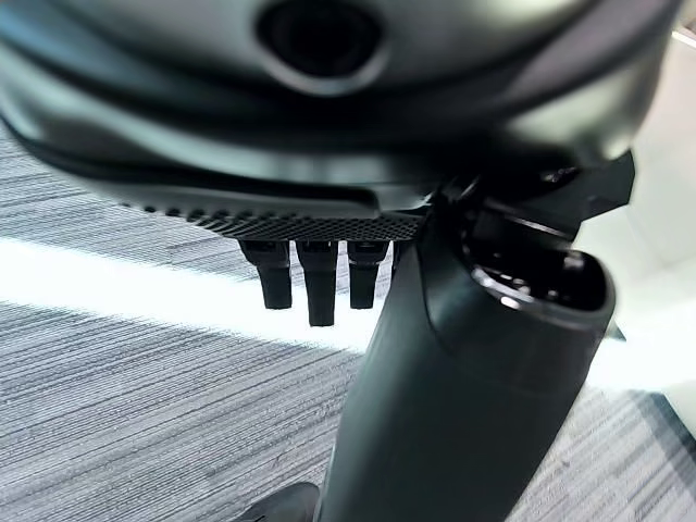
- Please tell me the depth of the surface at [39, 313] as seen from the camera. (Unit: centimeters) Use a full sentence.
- The surface at [39, 313] lies at roughly 46.6 centimeters from the camera.
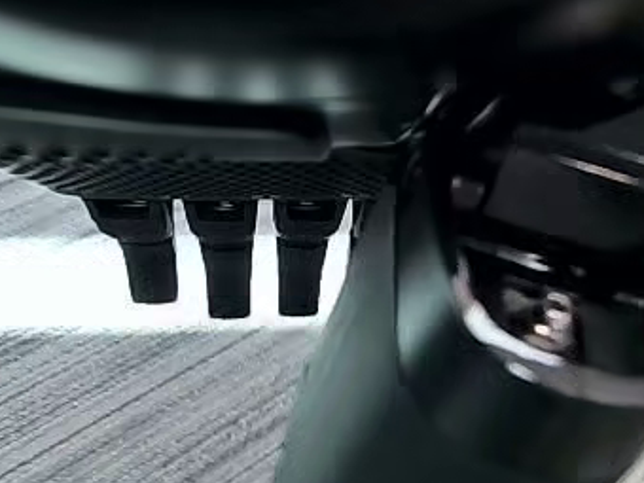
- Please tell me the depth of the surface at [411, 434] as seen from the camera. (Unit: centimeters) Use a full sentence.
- The surface at [411, 434] lies at roughly 6.1 centimeters from the camera.
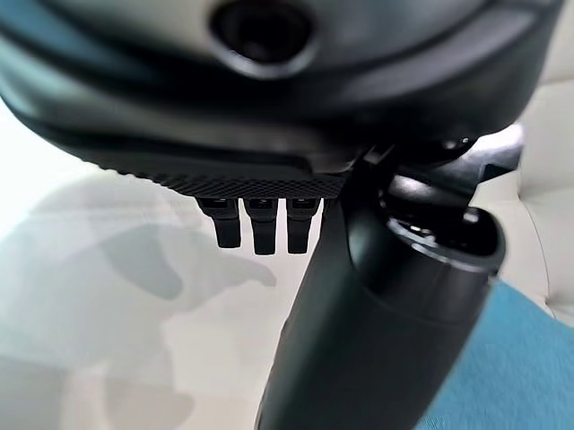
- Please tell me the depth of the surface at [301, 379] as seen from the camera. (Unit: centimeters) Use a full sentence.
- The surface at [301, 379] lies at roughly 7.7 centimeters from the camera.
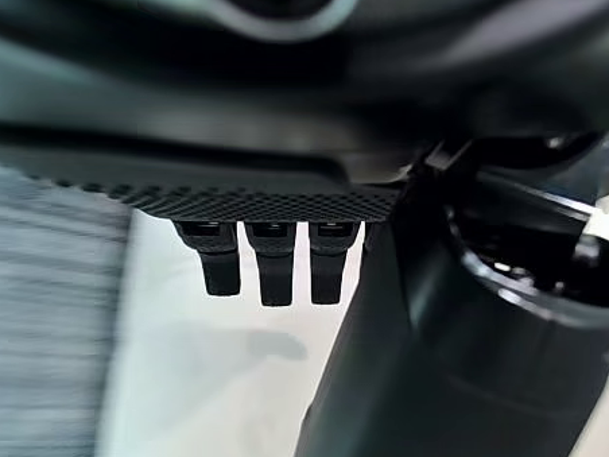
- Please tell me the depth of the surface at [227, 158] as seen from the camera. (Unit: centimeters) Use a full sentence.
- The surface at [227, 158] lies at roughly 6.2 centimeters from the camera.
